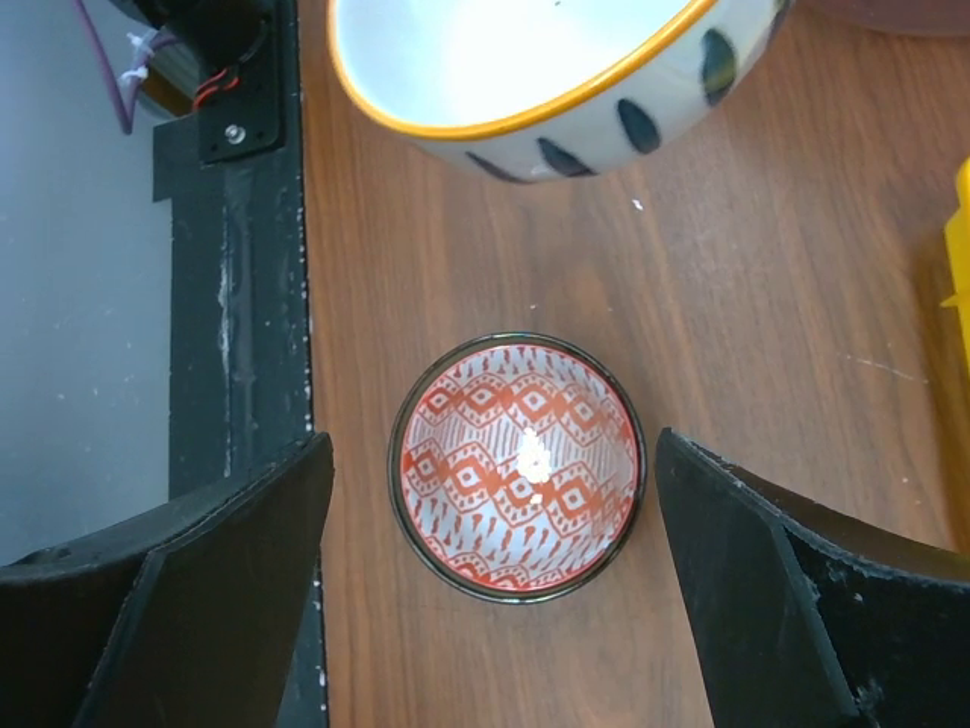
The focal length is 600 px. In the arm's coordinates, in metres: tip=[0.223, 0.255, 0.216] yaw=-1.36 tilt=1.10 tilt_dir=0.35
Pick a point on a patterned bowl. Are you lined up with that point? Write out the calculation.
Patterned bowl: at (517, 461)
Where the gripper would land if lowered vertically: (578, 472)
Gap right in the image ≈ -0.034 m
Gap up in the image ≈ 0.006 m
Image right, in the arm's axes = (cos(yaw), sin(yaw)) = (cos(-1.36), sin(-1.36)) = (0.209, -0.978)
Image up, in the arm's axes = (-sin(yaw), cos(yaw)) = (0.978, 0.209)
Move = gap right × image right + gap up × image up = -0.034 × (0.209, -0.978) + 0.006 × (0.978, 0.209) = (-0.001, 0.035) m
Goal = tip + move = (0.223, 0.255) + (-0.001, 0.035) = (0.222, 0.290) m
Distance to move = √((-0.001)² + 0.035²) = 0.035 m
Lined up (within 0.02 m)? 0.035 ≥ 0.02, so no
